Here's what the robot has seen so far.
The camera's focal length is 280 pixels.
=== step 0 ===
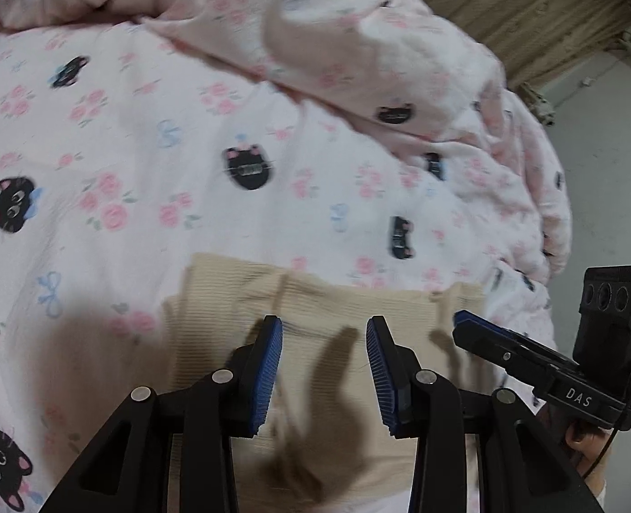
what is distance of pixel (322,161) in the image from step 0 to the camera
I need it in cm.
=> From the lens, pixel (322,161) in the image from step 0 is about 17.5 centimetres away.
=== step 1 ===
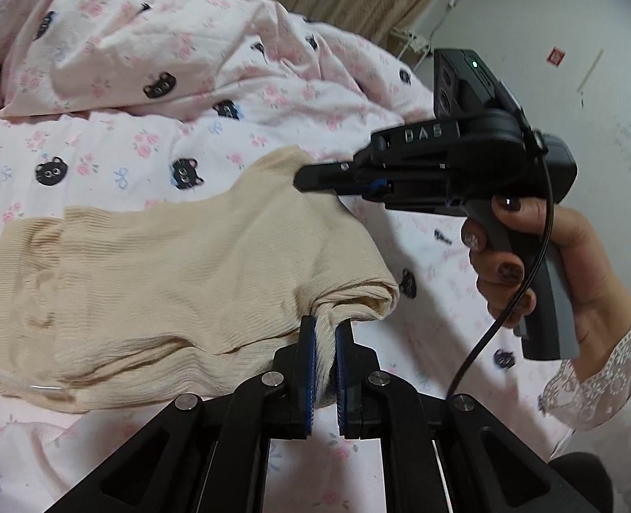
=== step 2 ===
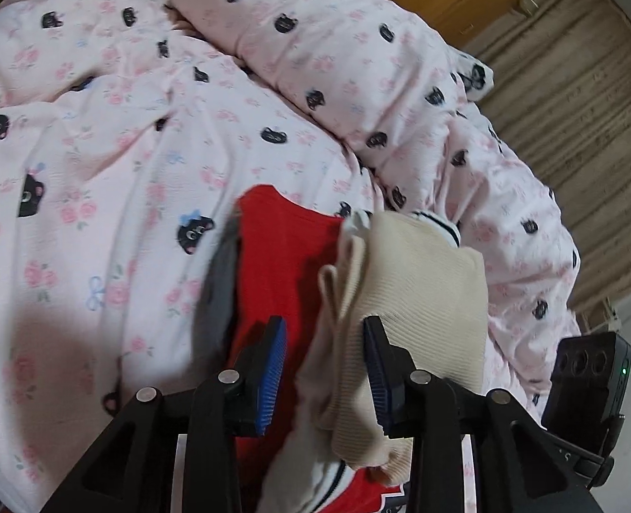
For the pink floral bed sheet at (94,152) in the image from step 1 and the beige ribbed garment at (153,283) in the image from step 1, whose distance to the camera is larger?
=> Comparing the pink floral bed sheet at (94,152) in the image from step 1 with the beige ribbed garment at (153,283) in the image from step 1, the object at greater depth is the pink floral bed sheet.
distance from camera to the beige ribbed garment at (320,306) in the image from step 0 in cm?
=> The camera is separated from the beige ribbed garment at (320,306) in the image from step 0 by 14.4 centimetres.
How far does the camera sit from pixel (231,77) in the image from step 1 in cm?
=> The camera's distance to pixel (231,77) in the image from step 1 comes out to 24.1 centimetres.
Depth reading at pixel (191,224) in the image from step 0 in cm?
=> Measured from the camera, pixel (191,224) in the image from step 0 is 12.6 centimetres away.
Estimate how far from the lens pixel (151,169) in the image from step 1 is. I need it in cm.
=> The estimated depth of pixel (151,169) in the image from step 1 from the camera is 19.3 centimetres.
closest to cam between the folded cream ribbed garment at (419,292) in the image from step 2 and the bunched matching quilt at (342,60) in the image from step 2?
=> Between the folded cream ribbed garment at (419,292) in the image from step 2 and the bunched matching quilt at (342,60) in the image from step 2, the one more in the foreground is the folded cream ribbed garment.
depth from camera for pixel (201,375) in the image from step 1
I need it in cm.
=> Measured from the camera, pixel (201,375) in the image from step 1 is 10.9 centimetres away.
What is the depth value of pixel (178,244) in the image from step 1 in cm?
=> The camera's distance to pixel (178,244) in the image from step 1 comes out to 14.8 centimetres.
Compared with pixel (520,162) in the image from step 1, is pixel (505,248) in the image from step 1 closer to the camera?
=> No
